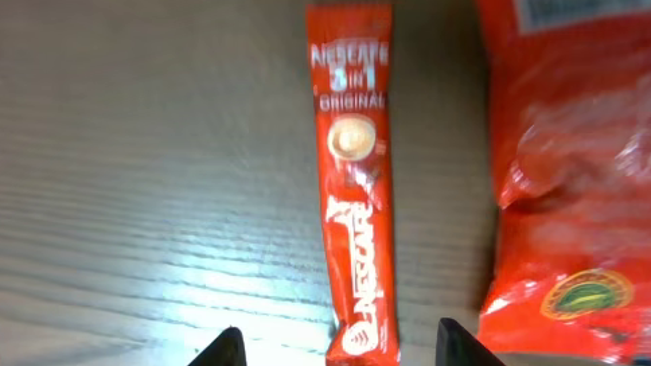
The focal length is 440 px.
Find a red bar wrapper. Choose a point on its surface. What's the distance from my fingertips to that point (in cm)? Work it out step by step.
Where the fingertips would meet: at (330, 361), depth: about 9.5 cm
Red bar wrapper: at (351, 27), depth: about 16.1 cm
Forward = object depth - fingertip depth = 16.1 - 9.5 = 6.6 cm
Right of the fingertips: about 0.8 cm
Down from the fingertips: about -9.9 cm
Total distance = sqrt(forward^2 + right^2 + down^2) = sqrt(6.6^2 + 0.8^2 + (-9.9)^2) = 11.9 cm
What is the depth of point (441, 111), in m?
0.179
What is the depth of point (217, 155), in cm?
18.3
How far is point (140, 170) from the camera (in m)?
0.184
